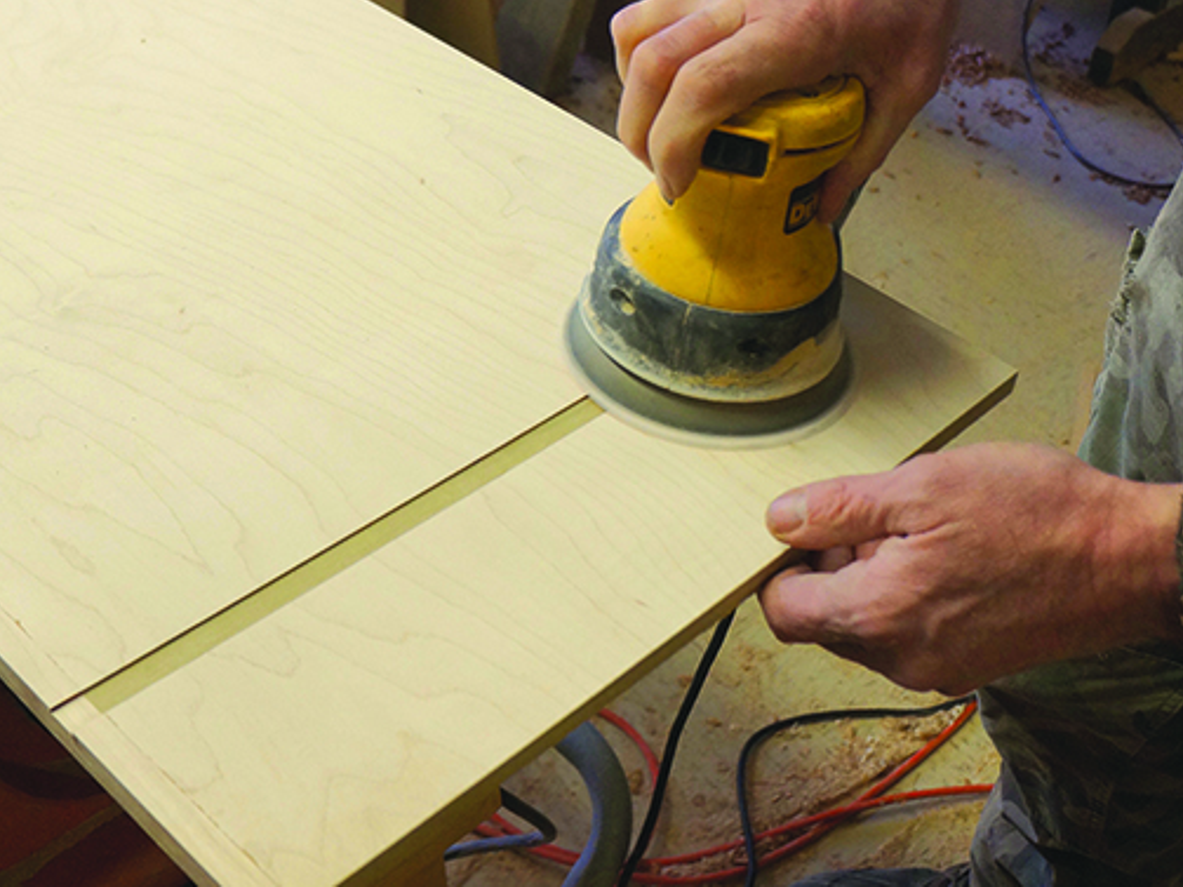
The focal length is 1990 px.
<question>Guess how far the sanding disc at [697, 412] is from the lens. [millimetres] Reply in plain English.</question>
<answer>The camera sees the sanding disc at [697, 412] at a depth of 886 mm.</answer>
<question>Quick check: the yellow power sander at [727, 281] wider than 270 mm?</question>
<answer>No</answer>
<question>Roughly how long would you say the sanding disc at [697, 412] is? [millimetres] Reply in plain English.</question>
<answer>From one end to the other, the sanding disc at [697, 412] is roughly 119 mm.</answer>
